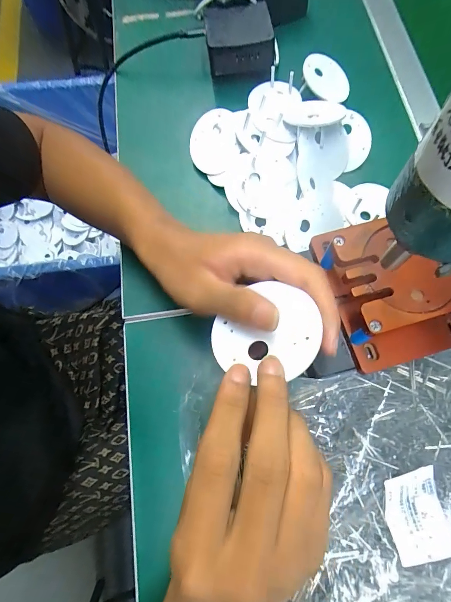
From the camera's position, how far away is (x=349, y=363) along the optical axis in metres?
0.224

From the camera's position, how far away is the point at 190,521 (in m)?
0.125

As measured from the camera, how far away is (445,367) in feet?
0.811

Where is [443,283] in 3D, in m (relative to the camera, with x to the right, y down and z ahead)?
(0.136, -0.009, 0.191)

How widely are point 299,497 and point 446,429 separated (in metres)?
0.177

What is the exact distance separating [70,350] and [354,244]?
1.210 ft

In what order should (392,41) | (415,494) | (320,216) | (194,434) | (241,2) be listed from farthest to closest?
(392,41), (241,2), (320,216), (194,434), (415,494)

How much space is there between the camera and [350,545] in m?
0.208

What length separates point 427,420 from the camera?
9.28 inches

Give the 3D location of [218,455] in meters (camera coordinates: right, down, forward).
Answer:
(-0.002, 0.065, 0.130)

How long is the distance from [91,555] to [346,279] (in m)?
0.980

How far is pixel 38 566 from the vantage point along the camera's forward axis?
2.436ft

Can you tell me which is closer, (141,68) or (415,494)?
(415,494)

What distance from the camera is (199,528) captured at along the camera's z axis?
0.123 meters

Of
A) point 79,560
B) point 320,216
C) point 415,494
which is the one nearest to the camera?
point 415,494

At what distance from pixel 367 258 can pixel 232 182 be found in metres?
0.184

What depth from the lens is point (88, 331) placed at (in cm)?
40.8

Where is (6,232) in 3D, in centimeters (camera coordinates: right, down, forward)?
(-48.8, -14.7, 77.1)

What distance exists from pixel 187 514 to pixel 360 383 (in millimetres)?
154

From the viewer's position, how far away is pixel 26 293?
1.881 ft

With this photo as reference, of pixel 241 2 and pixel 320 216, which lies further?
pixel 241 2

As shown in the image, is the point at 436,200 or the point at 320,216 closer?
the point at 436,200

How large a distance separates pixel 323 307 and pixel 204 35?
0.372 metres
